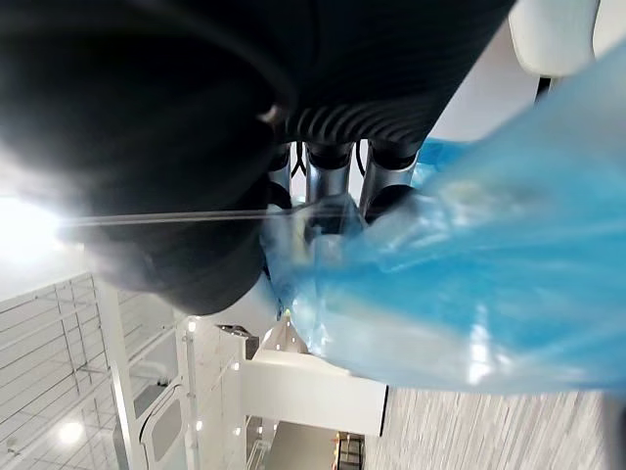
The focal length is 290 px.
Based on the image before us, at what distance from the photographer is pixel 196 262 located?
0.233 ft

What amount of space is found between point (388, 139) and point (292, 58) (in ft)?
0.146

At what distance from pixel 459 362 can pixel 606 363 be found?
0.147 feet

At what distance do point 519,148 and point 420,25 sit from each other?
0.077 meters

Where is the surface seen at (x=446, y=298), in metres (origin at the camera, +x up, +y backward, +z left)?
(-0.017, -0.095, -0.046)

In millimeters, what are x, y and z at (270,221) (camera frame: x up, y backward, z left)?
(8, -95, 11)

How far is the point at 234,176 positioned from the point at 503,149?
9.6 centimetres

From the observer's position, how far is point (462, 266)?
96 millimetres

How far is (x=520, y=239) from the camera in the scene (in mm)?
100

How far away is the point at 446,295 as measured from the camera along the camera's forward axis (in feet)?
0.312

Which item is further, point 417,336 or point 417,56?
point 417,336

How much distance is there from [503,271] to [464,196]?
29 mm

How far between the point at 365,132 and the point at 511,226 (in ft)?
0.203

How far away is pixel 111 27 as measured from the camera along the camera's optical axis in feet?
0.123

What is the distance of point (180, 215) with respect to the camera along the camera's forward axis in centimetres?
6.1

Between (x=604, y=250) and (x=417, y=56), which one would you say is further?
(x=604, y=250)

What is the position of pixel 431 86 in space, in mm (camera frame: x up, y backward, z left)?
(36, -67, -29)

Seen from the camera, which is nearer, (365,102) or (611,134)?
(365,102)

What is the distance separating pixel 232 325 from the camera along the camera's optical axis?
0.343ft

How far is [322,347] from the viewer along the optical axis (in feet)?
0.326

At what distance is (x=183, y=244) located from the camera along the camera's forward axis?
6.6cm
